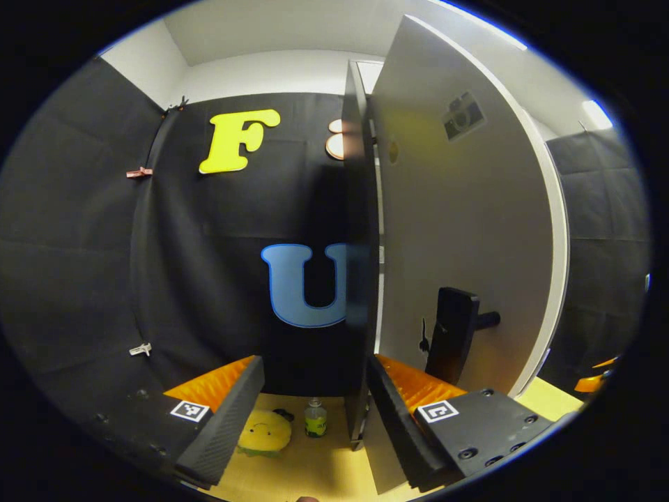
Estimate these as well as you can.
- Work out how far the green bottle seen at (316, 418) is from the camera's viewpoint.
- 40.9 centimetres
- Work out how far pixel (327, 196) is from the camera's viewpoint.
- 66.6 centimetres
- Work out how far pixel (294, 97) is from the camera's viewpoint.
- 68.1 centimetres
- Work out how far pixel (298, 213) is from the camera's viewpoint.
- 65.7 centimetres
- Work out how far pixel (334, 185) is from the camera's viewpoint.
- 67.0 centimetres
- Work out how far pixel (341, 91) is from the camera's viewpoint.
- 70.0 centimetres
